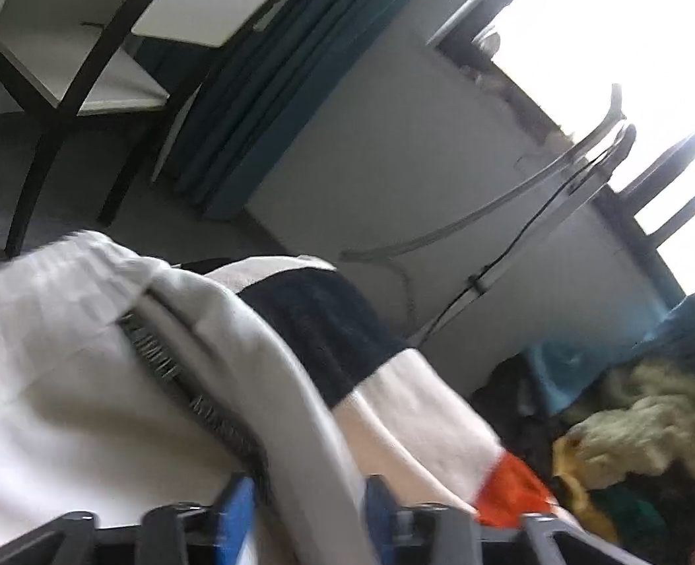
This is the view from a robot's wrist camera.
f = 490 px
sensor-to-spot at pixel (321, 378) distance	1 foot
the spot at pixel (150, 32) depth	3 feet
distant one of the spot at pixel (371, 169), the spot at pixel (416, 385)	the spot at pixel (371, 169)
range to the spot at pixel (576, 106)	4 feet
